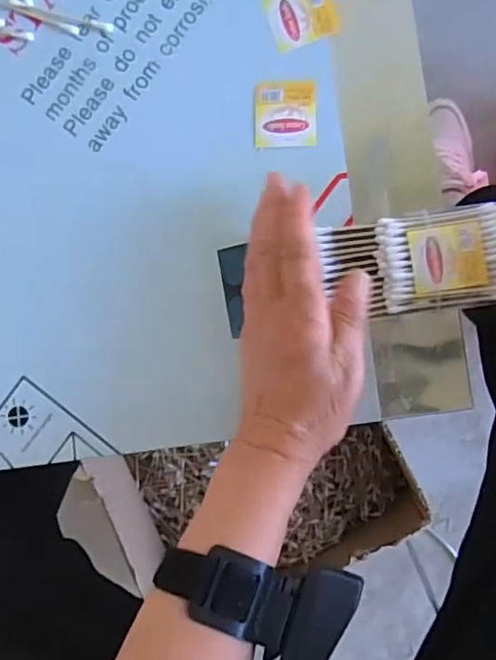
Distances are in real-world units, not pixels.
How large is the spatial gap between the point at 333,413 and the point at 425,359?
0.091 meters

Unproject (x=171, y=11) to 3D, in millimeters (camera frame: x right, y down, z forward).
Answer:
(-51, -213, 385)

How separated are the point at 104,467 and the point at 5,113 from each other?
0.463 meters

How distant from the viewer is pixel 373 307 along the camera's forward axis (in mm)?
356

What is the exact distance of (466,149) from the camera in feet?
2.447

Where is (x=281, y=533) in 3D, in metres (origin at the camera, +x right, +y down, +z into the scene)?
(0.017, 0.107, 0.300)

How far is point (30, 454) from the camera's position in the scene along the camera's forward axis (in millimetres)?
384

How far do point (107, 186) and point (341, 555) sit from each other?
53.2 cm

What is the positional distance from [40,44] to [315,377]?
29.5cm

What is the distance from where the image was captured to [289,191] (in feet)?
1.084

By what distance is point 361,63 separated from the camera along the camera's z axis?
36.5cm

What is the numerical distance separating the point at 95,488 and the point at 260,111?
20.16 inches

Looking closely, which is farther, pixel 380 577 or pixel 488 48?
pixel 488 48

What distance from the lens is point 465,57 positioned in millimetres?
894

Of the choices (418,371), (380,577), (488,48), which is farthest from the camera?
(488,48)

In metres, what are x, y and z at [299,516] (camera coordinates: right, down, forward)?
(0.065, 0.235, 0.716)

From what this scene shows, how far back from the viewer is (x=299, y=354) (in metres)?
0.303

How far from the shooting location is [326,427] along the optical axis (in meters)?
0.306

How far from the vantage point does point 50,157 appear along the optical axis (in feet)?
1.275

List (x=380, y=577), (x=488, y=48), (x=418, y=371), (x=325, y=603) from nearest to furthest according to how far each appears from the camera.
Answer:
(x=325, y=603)
(x=418, y=371)
(x=380, y=577)
(x=488, y=48)

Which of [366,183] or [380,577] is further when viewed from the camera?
[380,577]

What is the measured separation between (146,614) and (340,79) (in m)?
0.336

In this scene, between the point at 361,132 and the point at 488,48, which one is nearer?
the point at 361,132
